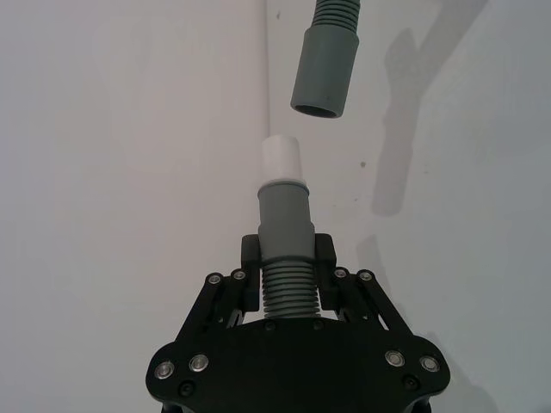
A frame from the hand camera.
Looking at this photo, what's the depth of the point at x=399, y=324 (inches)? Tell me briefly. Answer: The point at x=399, y=324 lies at roughly 4.3 in from the camera.
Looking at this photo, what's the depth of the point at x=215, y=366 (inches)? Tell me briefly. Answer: The point at x=215, y=366 lies at roughly 3.5 in from the camera.
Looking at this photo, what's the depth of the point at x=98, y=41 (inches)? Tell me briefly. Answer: The point at x=98, y=41 lies at roughly 14.4 in from the camera.
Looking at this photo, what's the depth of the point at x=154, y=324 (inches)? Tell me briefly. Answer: The point at x=154, y=324 lies at roughly 13.3 in from the camera.
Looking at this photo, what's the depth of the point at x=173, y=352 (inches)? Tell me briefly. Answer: The point at x=173, y=352 lies at roughly 3.7 in from the camera.
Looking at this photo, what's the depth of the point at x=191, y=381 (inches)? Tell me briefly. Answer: The point at x=191, y=381 lies at roughly 3.4 in from the camera.
